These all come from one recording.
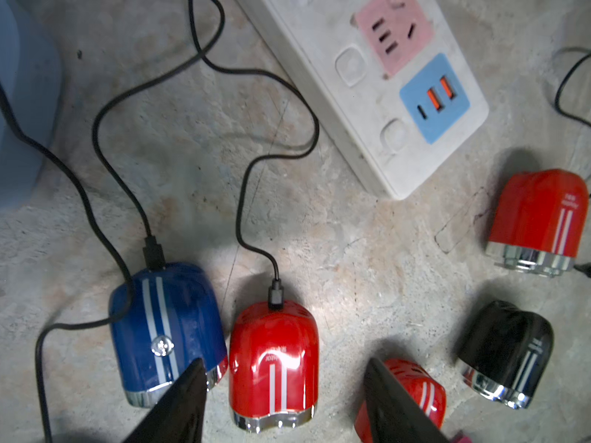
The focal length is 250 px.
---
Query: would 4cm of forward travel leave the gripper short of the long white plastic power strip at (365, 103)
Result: Yes.
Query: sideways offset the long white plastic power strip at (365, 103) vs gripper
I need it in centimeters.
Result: Right: 4.3cm.
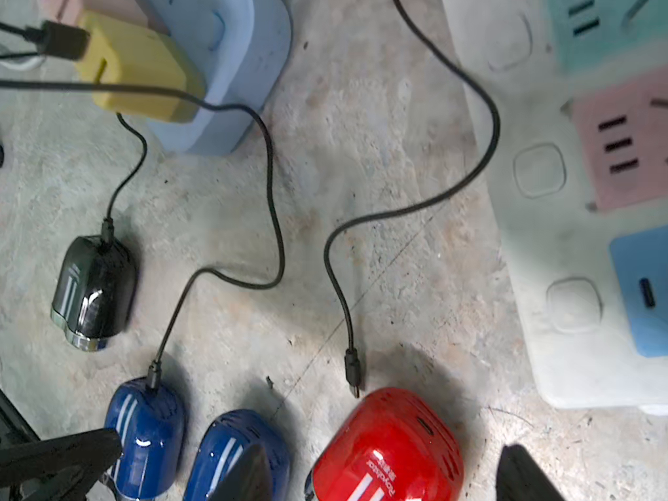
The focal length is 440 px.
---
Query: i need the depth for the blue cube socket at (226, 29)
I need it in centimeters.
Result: 21.4cm.
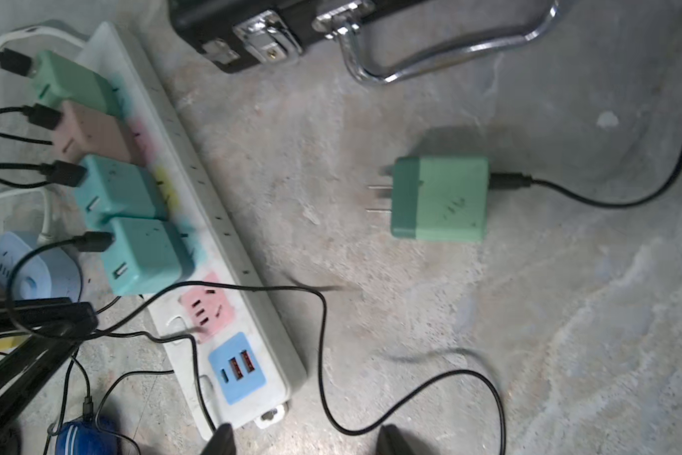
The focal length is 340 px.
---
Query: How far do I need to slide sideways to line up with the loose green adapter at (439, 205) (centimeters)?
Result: Right: 7.0cm.
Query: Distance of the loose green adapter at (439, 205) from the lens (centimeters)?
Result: 17.2cm.
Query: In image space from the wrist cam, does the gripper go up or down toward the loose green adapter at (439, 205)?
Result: Up.
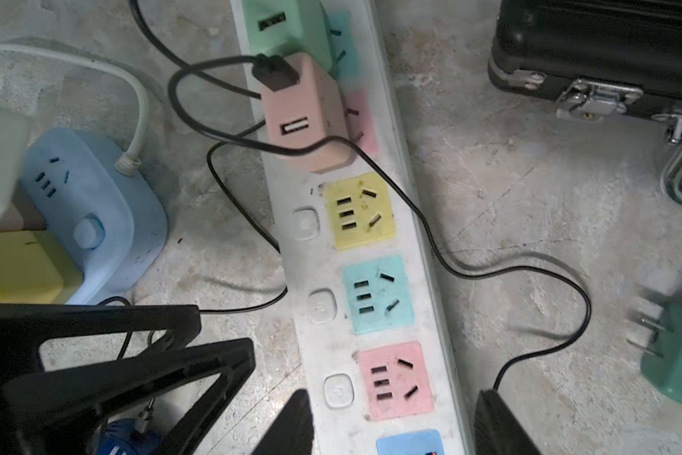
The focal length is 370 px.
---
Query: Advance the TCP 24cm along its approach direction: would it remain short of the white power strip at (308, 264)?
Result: No.
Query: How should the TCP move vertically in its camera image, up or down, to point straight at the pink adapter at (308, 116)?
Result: Up.
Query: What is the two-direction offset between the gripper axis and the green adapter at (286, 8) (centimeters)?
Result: Left: 4.4cm and up: 8.7cm.
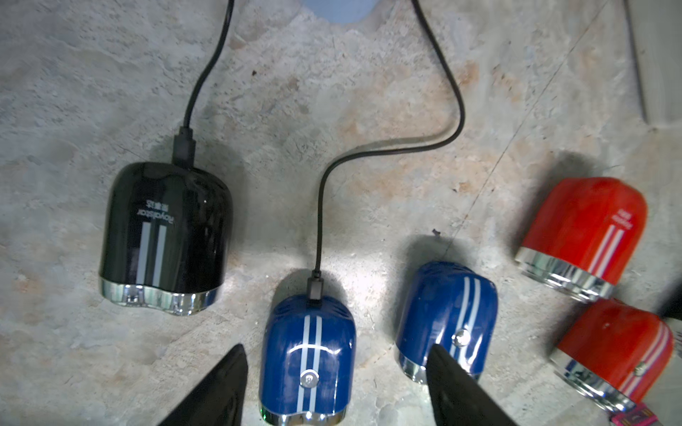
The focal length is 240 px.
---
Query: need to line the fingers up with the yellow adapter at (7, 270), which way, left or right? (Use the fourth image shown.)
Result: Left.
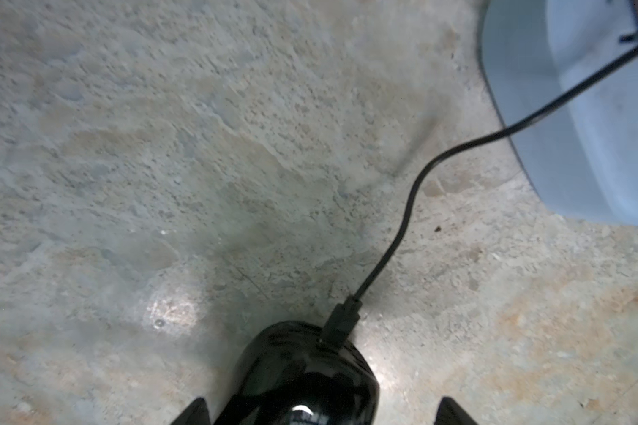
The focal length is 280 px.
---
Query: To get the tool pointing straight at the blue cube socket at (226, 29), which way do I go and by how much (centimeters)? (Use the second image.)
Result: Left: 7.4cm and up: 6.9cm.
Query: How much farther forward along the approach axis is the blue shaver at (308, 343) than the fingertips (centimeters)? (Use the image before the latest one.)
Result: 2.5cm.
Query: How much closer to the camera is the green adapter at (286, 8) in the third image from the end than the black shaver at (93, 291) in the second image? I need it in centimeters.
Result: 13.9cm.
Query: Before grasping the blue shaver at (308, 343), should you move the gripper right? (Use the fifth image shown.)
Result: No.
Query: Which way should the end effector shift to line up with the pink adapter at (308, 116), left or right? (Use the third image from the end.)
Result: Left.
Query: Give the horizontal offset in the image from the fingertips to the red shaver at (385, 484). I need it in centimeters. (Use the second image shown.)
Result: Right: 0.3cm.
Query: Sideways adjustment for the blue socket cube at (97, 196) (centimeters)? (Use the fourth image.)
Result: Left: 17.7cm.
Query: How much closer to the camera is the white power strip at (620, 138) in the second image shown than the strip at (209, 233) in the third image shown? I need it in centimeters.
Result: 9.3cm.
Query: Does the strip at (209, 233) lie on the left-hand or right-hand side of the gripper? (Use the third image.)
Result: Left.
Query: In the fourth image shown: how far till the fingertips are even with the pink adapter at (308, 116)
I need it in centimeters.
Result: 8.8cm.
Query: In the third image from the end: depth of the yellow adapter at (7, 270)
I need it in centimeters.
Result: 19.1cm.
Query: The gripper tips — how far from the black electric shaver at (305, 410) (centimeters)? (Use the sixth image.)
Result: 1.2cm.
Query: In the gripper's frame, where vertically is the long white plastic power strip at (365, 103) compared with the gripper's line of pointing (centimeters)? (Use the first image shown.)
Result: Up: 8.3cm.
